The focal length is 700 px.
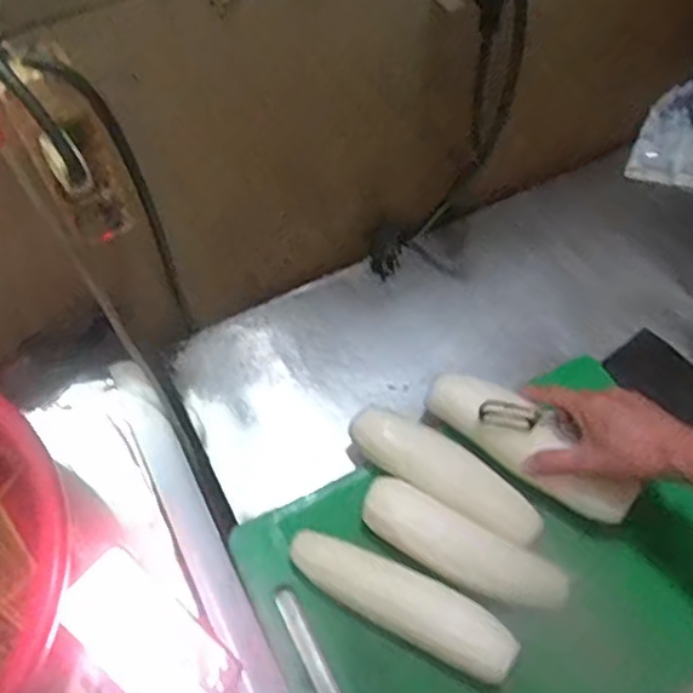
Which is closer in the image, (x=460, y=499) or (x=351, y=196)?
(x=460, y=499)

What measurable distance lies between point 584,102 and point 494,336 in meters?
0.37

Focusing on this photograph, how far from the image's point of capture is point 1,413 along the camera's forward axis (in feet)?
1.90

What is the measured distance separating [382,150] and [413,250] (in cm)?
16.6

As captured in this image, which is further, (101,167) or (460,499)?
(460,499)

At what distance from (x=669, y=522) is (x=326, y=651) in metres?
0.37

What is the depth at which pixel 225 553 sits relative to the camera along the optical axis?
2.267 ft

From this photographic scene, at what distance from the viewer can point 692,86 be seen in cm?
97.1

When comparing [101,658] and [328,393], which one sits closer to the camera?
[101,658]

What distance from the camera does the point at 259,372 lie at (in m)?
0.85

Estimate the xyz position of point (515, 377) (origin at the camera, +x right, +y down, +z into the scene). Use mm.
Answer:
(203, 37, 847)

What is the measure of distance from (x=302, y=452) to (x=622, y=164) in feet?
2.00

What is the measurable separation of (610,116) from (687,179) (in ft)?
0.46

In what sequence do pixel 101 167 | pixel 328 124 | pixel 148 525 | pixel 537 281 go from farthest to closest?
pixel 537 281 > pixel 328 124 > pixel 148 525 > pixel 101 167

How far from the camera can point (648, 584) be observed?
0.71 m

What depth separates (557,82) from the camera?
0.97 m

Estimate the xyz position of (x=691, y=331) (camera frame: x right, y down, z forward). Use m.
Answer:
(0.428, -0.019, 0.875)

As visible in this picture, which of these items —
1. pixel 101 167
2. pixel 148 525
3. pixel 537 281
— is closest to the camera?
pixel 101 167

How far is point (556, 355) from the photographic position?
2.822 feet

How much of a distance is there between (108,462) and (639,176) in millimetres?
796

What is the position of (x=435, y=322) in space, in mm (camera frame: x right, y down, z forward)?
(111, -29, 878)

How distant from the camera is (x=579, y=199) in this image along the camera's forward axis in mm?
972

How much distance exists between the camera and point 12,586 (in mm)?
586
